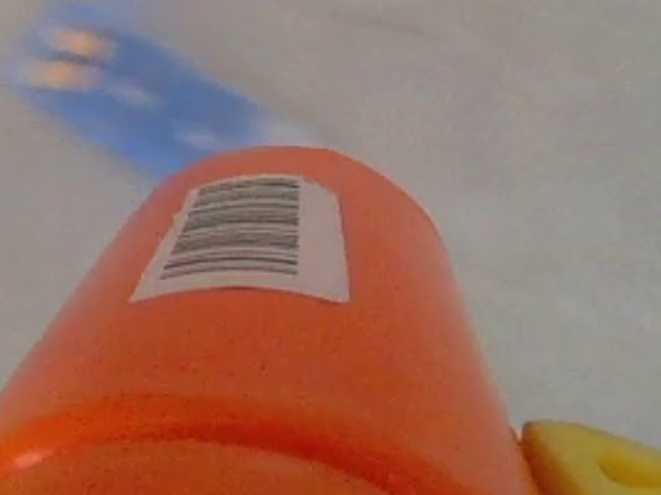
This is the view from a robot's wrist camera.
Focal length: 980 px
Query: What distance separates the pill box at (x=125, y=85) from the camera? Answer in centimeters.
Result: 35.1 cm
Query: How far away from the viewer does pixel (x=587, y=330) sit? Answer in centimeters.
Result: 37.0 cm
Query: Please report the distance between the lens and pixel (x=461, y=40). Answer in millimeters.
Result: 377 mm
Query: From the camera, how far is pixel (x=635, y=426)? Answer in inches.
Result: 14.5 in
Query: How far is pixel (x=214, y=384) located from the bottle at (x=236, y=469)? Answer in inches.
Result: 0.3 in
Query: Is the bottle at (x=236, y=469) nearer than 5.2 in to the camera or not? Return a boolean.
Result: true
